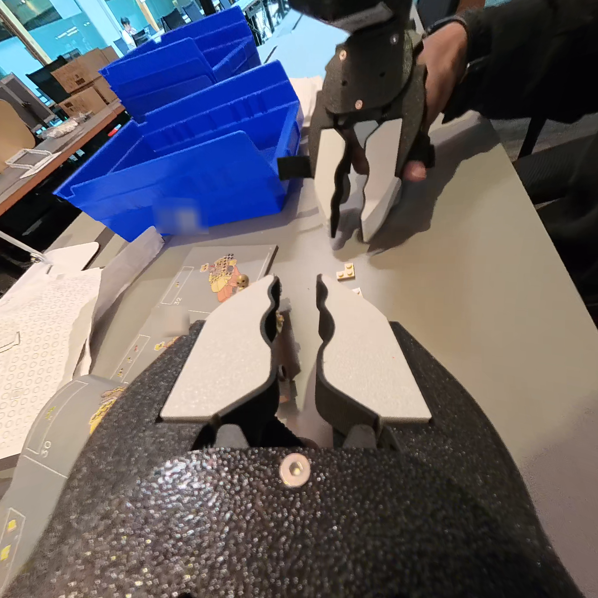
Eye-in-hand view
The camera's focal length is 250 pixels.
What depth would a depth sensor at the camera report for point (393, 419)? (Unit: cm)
6.2
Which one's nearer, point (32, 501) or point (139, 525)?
point (139, 525)
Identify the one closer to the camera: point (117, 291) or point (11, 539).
point (11, 539)
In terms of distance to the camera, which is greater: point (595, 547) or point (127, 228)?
point (127, 228)
